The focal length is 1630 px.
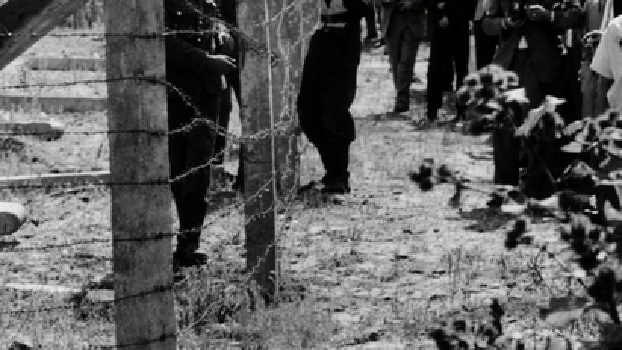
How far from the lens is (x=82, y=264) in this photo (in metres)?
8.75

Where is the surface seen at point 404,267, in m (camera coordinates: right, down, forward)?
(0.51, 0.50, 8.83)

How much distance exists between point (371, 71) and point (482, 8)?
6.60 metres

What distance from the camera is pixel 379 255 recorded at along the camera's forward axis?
916cm

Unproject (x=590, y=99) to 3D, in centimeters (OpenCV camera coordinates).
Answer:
(160, -43, 934)

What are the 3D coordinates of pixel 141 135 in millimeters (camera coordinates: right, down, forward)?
(-586, -136, 5655)

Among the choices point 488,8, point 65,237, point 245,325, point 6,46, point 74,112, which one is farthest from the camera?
point 74,112

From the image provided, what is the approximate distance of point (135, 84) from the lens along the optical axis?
18.5ft

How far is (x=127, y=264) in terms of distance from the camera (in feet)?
18.7

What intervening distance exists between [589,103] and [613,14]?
0.77 metres

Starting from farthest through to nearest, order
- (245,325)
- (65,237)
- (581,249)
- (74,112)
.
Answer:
(74,112) → (65,237) → (245,325) → (581,249)

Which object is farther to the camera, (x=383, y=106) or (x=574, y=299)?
(x=383, y=106)

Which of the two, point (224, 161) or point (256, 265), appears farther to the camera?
point (224, 161)

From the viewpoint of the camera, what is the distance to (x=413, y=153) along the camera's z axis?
43.0 ft

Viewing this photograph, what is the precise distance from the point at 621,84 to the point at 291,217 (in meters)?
3.52

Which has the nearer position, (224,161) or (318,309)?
(318,309)

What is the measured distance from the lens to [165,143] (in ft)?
18.8

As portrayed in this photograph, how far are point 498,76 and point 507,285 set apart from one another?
5.21 metres

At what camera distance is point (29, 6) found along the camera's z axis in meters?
5.80

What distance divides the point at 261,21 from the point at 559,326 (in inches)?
193

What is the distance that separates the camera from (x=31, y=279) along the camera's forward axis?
8.31 metres

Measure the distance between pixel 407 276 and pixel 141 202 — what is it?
3.15 metres

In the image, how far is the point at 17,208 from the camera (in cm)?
907
